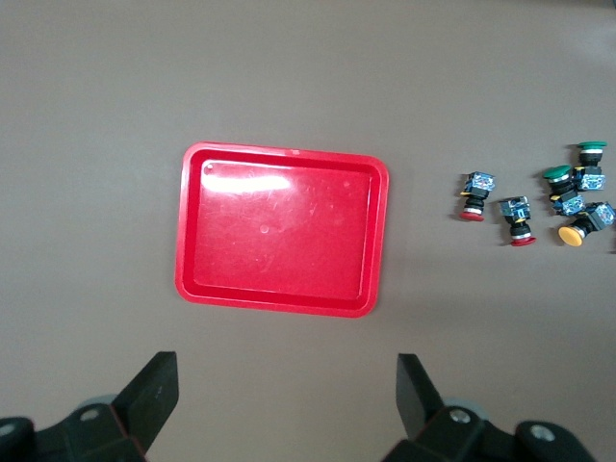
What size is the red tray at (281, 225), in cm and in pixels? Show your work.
True size ≈ 33.3 cm
Edges: (179, 220), (382, 238)
Size in pixels = sqrt((382 - 179)^2 + (238 - 220)^2) = 204 px
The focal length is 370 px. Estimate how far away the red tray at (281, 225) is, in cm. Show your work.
Depth = focal length * true size / size in pixels = 370 * 33.3 / 204 = 60.4 cm
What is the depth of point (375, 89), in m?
0.616
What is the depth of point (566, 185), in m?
0.599
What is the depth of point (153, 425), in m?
0.130
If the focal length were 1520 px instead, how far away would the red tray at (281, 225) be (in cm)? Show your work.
Depth = focal length * true size / size in pixels = 1520 * 33.3 / 204 = 248.1 cm
